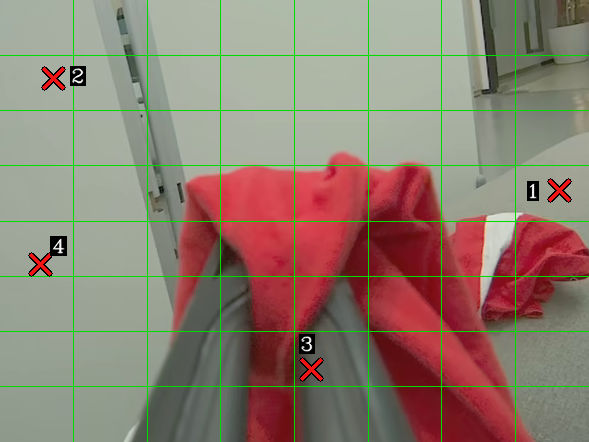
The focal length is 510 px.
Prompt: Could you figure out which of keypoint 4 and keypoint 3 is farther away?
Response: Keypoint 4

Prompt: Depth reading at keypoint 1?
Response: 86.4 cm

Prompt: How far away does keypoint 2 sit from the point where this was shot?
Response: 69.9 cm

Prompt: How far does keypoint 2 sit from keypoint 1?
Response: 81.8 cm

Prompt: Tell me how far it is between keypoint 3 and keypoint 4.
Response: 74.9 cm

